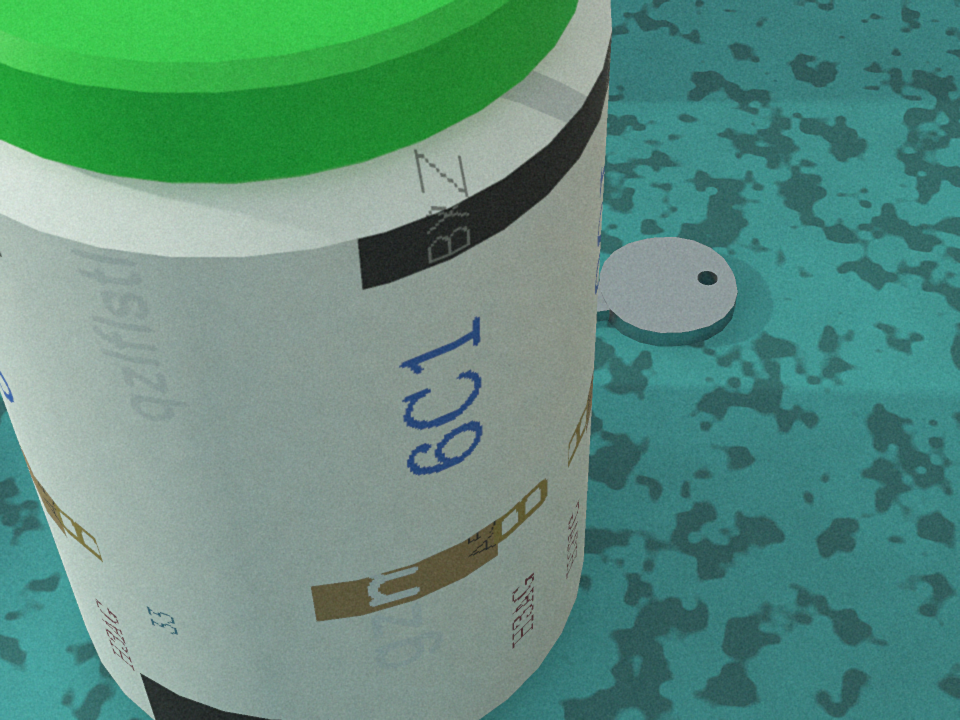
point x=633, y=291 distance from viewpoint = 30.6 cm
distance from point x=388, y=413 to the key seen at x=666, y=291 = 13.5 cm
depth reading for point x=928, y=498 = 27.5 cm
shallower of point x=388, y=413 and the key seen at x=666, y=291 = Point x=388, y=413
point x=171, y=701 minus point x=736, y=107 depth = -11.8 cm
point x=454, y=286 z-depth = 17.1 cm
